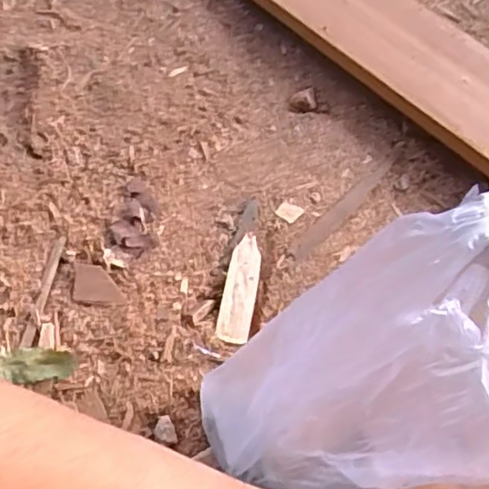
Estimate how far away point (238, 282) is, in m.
0.48
